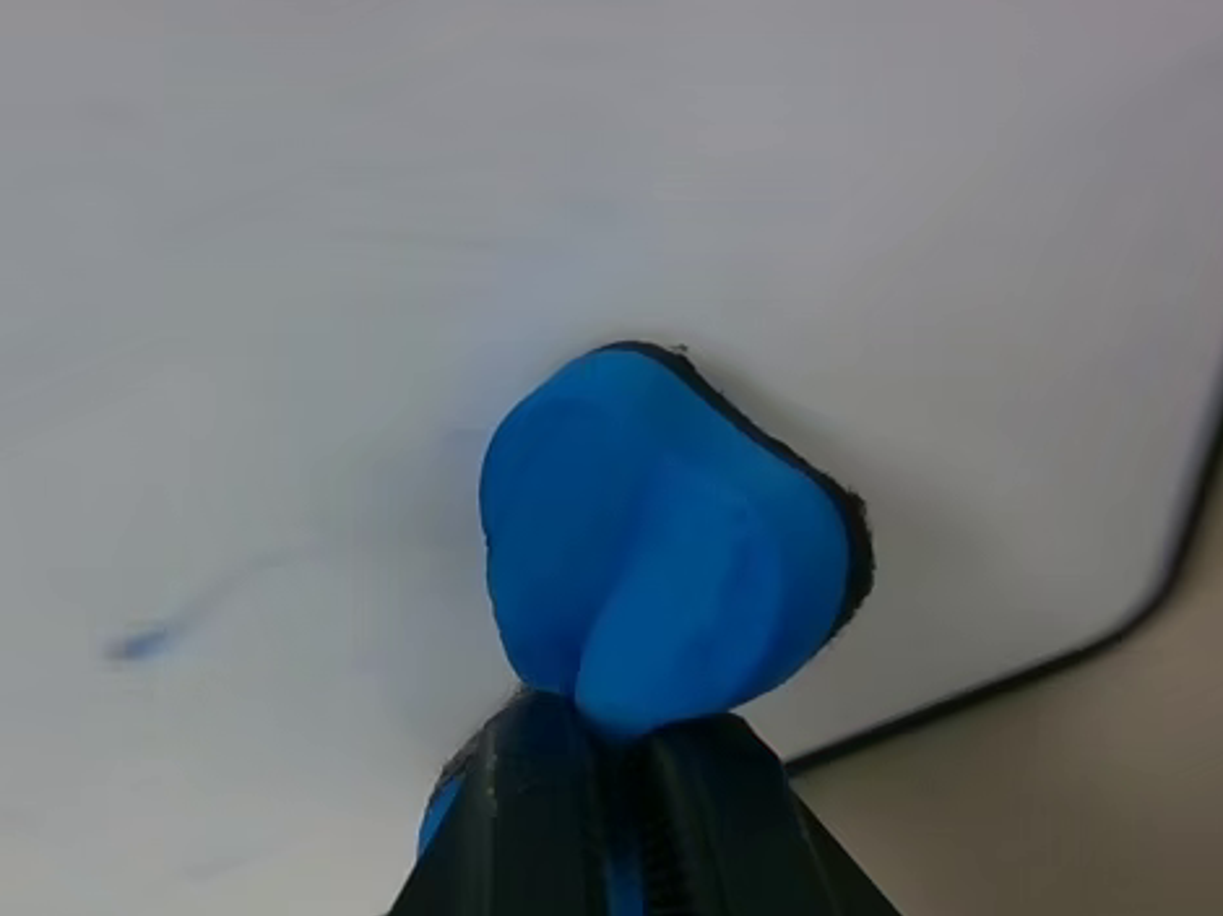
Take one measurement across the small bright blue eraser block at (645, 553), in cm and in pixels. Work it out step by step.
True span ≈ 3.3 cm
Endpoints: (495, 430), (793, 675)
Apparent span = √((793 - 495)² + (675 - 430)²) = 386 px
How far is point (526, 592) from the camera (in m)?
0.085
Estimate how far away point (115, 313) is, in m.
0.079
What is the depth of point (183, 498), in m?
0.090
